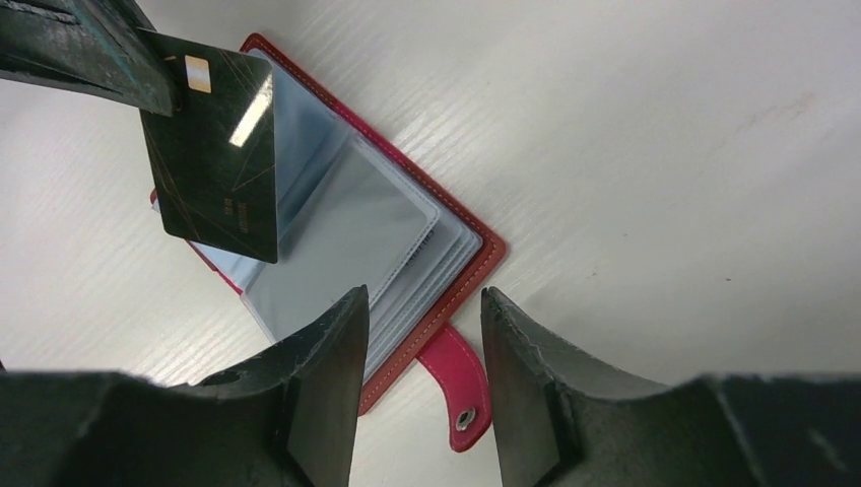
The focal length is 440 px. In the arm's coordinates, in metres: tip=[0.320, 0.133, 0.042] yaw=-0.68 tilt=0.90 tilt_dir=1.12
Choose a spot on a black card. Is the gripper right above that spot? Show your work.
Black card: pixel (210, 144)
Where the gripper would land: (443, 285)
Offset right in the image ≈ -0.078 m
Offset up in the image ≈ 0.053 m
Image right, in the arm's axes = (cos(yaw), sin(yaw)) = (cos(-0.68), sin(-0.68)) = (0.778, -0.629)
Image up, in the arm's axes = (-sin(yaw), cos(yaw)) = (0.629, 0.778)
Move = offset right × image right + offset up × image up = -0.078 × (0.778, -0.629) + 0.053 × (0.629, 0.778) = (-0.027, 0.090) m
Target = tip + move = (0.320, 0.133) + (-0.027, 0.090) = (0.293, 0.223) m
Distance to move = √((-0.027)² + 0.090²) = 0.094 m
Lined up (within 0.02 m)? 0.094 ≥ 0.02, so no
